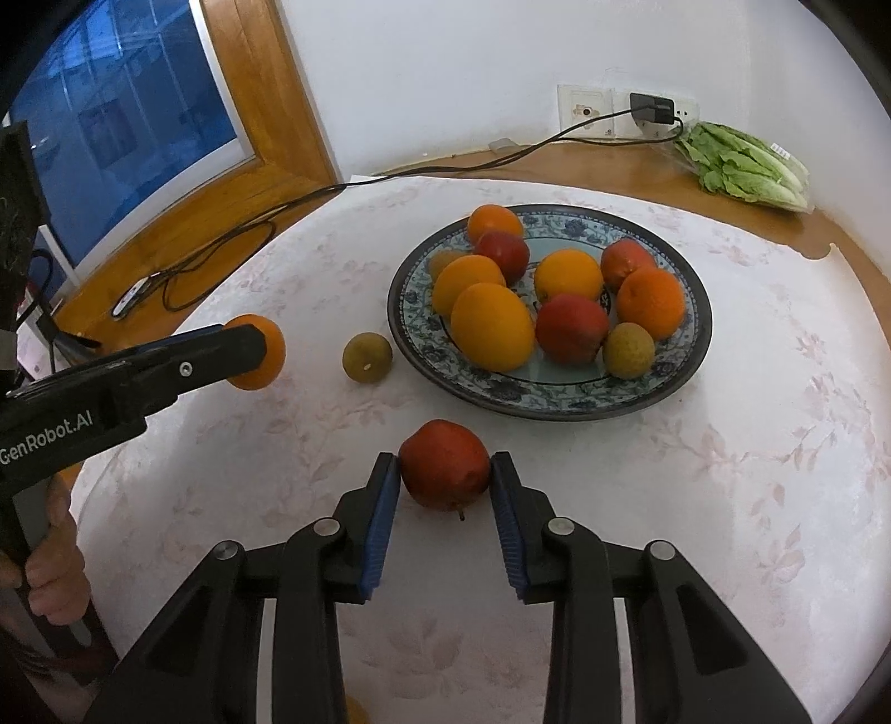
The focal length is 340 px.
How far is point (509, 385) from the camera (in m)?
0.145
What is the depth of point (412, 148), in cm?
40.4
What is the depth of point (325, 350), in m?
0.193
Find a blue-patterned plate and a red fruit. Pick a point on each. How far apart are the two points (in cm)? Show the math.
Blue-patterned plate: at (539, 390), depth ≈ 14.1 cm
Red fruit: at (573, 325), depth ≈ 13.0 cm
Offset in the image plane ≈ 2.9 cm
Depth offset = 14.1 - 13.0 = 1.1 cm
Straight-line distance = sqrt(offset in the image plane^2 + depth offset^2) = sqrt(2.9^2 + 1.1^2) = 3.1 cm
